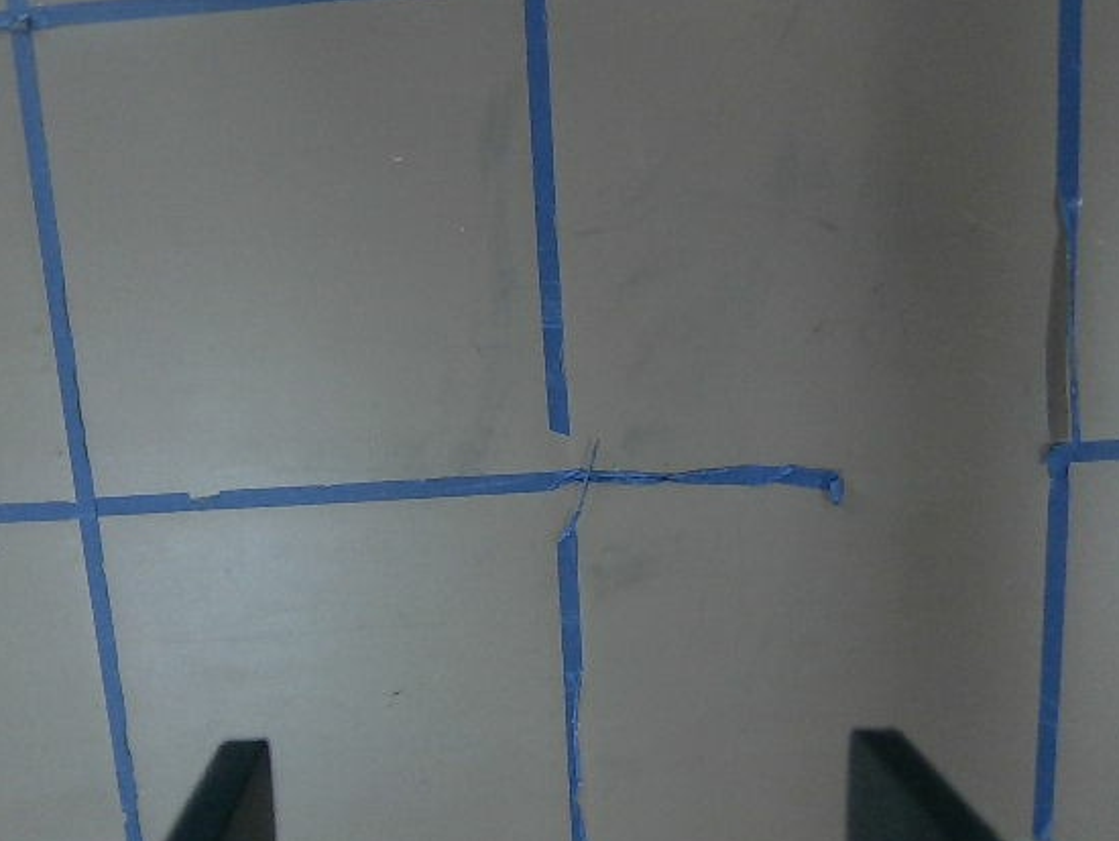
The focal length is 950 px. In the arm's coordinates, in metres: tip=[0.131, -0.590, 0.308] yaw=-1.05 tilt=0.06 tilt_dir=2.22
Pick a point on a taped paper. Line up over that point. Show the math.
Taped paper: pixel (564, 475)
Spot straight below the gripper: (548, 463)
Gap right in the picture ~ 0.008 m
Gap up in the picture ~ -0.006 m
Picture right, in the arm's axes = (cos(yaw), sin(yaw)) = (cos(-1.05), sin(-1.05)) = (0.498, -0.867)
Picture up, in the arm's axes = (-sin(yaw), cos(yaw)) = (0.867, 0.498)
Move = gap right * picture right + gap up * picture up = 0.008 * (0.498, -0.867) + (-0.006) * (0.867, 0.498) = (-0.001, -0.010) m
Target = tip + move = (0.131, -0.590) + (-0.001, -0.010) = (0.130, -0.600) m
Length of the move = sqrt((-0.001)**2 + (-0.010)**2) = 0.010 m
Lined up already (within 0.02 m)? 0.010 < 0.02, so yes
